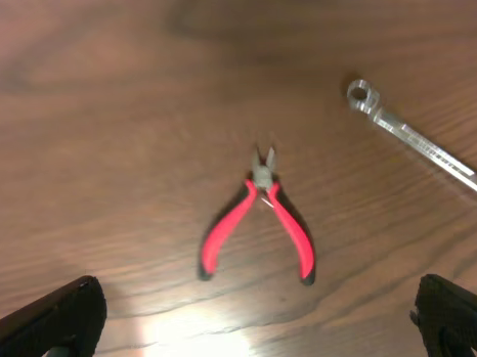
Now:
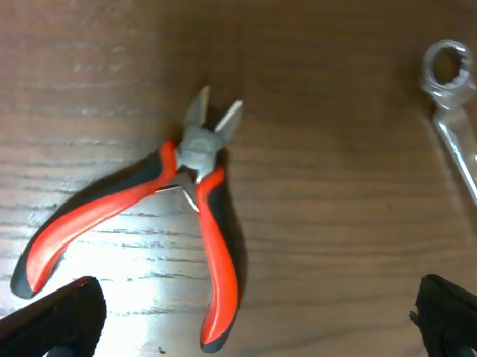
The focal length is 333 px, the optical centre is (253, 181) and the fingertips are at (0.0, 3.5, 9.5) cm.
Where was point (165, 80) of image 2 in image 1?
[236, 153]
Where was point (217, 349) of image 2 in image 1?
[312, 282]
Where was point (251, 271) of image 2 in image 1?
[313, 234]
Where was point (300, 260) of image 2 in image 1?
[337, 217]
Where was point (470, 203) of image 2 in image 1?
[416, 151]
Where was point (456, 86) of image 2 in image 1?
[368, 98]
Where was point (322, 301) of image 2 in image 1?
[361, 238]
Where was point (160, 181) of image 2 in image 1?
[251, 198]
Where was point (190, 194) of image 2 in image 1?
[267, 200]
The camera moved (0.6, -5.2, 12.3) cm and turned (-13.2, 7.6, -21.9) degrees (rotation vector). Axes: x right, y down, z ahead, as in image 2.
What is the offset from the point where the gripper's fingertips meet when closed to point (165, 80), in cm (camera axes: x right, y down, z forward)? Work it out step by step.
Same point in image 1: (236, 153)
Lens distortion: small
With the camera's turn undone = (236, 153) rotated by (13.2, -7.6, 21.9) degrees = (218, 60)
Disparity in x = 218 - 165 = 53 px
Pixels from centre = 218 - 253 = -35 px
Depth = (focal length * move right - pixels from centre * move ahead) / disparity = (333 * 0.6 - (-35) * 12.3) / 53 = (199.8 - (-430.5)) / 53 = 630.3 / 53 = 11.9 cm
Right of the camera = (x - centre x) * depth / focal length = (165 - 253) * 11.9 / 333 = -3.1 cm
Down from the camera = (y - centre y) * depth / focal length = (80 - 181) * 11.9 / 333 = -3.6 cm
From the fingertips = (right, down, depth) - fingertips = (-3.1, -3.6, 11.9) - (0.0, 3.5, 9.5) = (-3.1, -7.1, 2.4) cm
Would closing now pinch that exact spot? no
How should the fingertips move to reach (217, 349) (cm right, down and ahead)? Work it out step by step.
Same point in image 1: (312, 282)
Lens distortion: small
With the camera's turn undone = (312, 282) rotated by (13.2, -7.6, 21.9) degrees = (241, 209)
Disparity in y = 209 - 349 = -140 px
Pixels from centre = 209 - 181 = 28 px
Depth = (focal length * move down - pixels from centre * move ahead) / disparity = (333 * (-5.2) - 28 * 12.3) / (-140) = (-1731.6 - 344.4) / (-140) = -2076 / (-140) = 14.8 cm
Right of the camera = (x - centre x) * depth / focal length = (217 - 253) * 14.8 / 333 = -1.6 cm
Down from the camera = (y - centre y) * depth / focal length = (349 - 181) * 14.8 / 333 = 7.5 cm
From the fingertips = (right, down, depth) - fingertips = (-1.6, 7.5, 14.8) - (0.0, 3.5, 9.5) = (-1.6, 4.0, 5.3) cm
Would closing now pinch that exact spot? no
